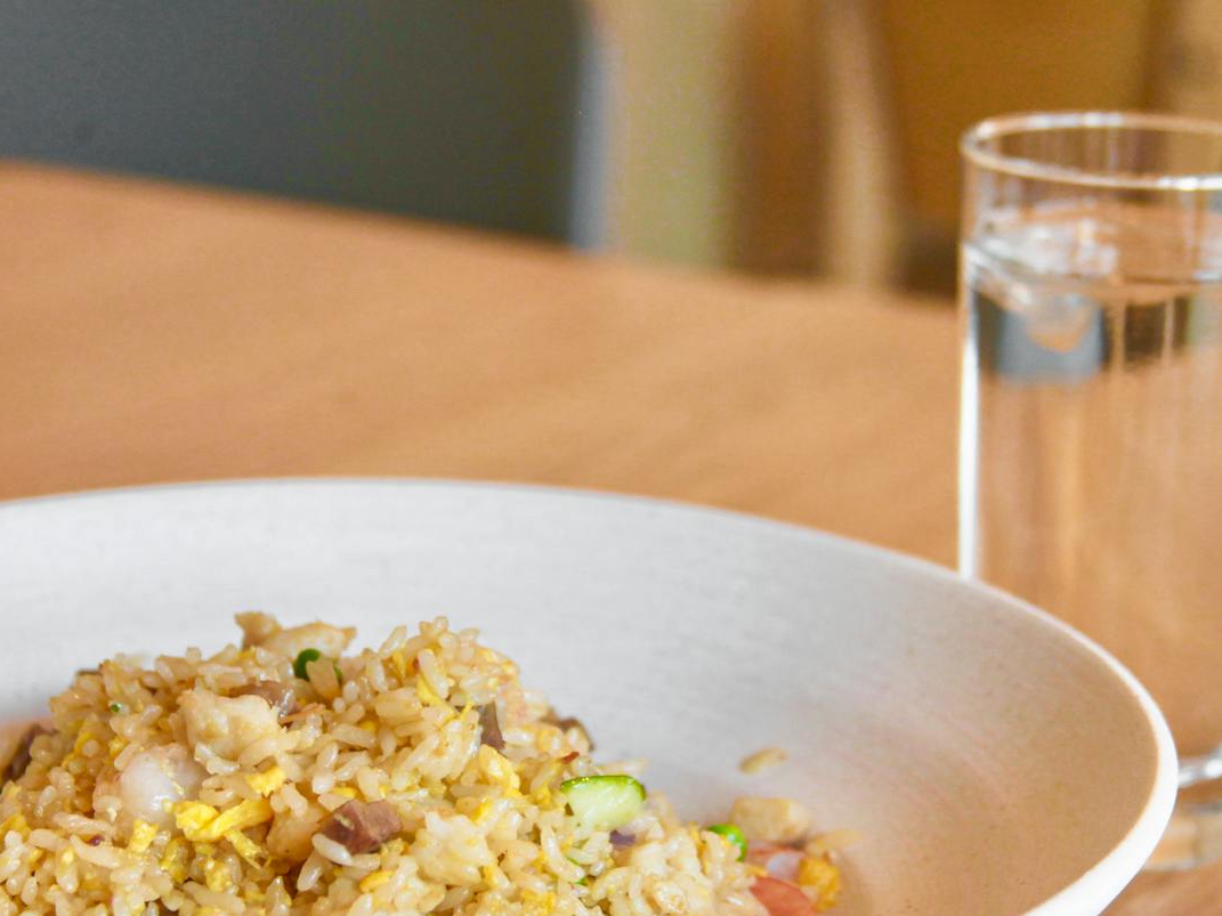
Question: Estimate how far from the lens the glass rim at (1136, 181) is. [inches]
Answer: 22.0 inches.

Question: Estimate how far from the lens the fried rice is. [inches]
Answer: 18.9 inches.

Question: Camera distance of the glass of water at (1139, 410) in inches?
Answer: 22.9 inches.

